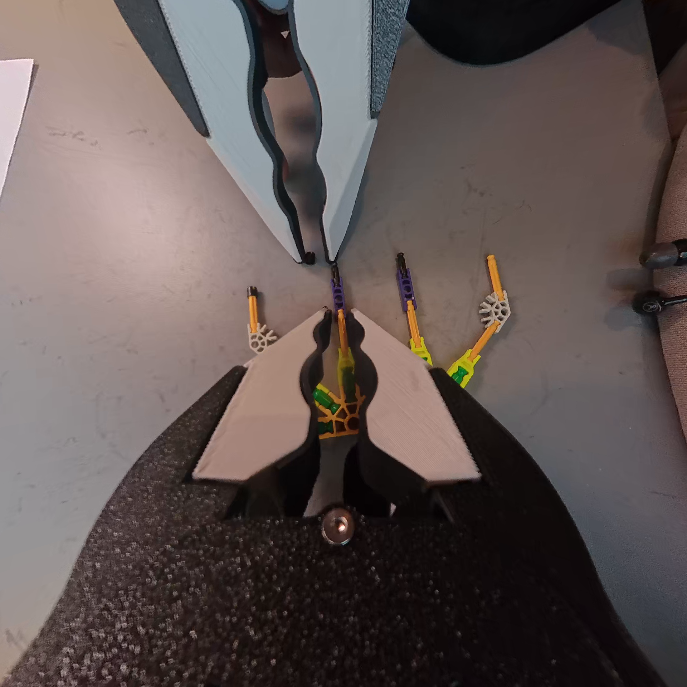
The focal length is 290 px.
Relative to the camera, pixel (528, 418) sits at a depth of 5.6 inches.
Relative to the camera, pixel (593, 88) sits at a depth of 6.7 inches.
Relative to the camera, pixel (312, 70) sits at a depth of 3.9 inches.
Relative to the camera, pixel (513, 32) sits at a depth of 6.5 inches.
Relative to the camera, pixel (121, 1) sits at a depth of 3.5 inches.
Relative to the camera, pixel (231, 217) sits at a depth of 6.6 inches.
